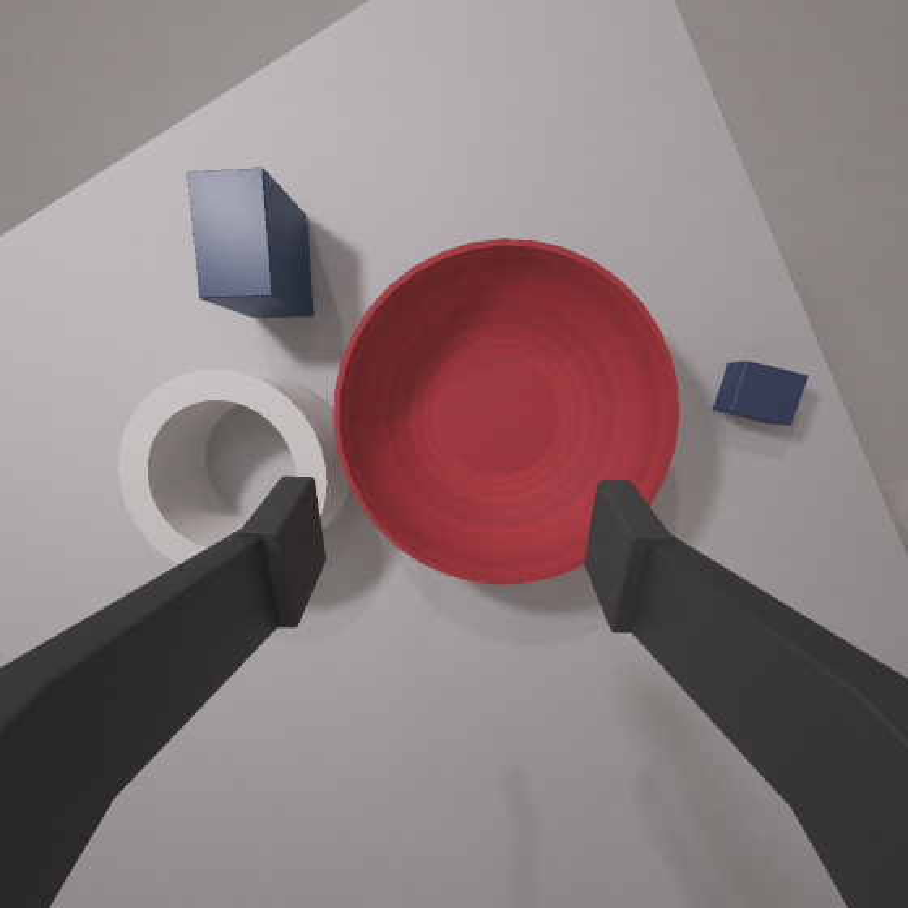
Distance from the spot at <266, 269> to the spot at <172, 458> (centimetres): 11.5 centimeters
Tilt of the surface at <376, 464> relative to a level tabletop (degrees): 55 deg
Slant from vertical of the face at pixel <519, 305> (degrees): 49 deg
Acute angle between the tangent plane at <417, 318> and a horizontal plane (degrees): 50 deg
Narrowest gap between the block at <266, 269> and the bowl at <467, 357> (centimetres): 3.8 centimeters
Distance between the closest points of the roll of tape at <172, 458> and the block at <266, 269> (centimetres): 3.2 centimeters
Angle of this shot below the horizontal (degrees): 82 deg
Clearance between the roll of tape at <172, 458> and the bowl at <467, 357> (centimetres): 0.7 centimeters
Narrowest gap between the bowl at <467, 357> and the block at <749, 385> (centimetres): 4.7 centimeters
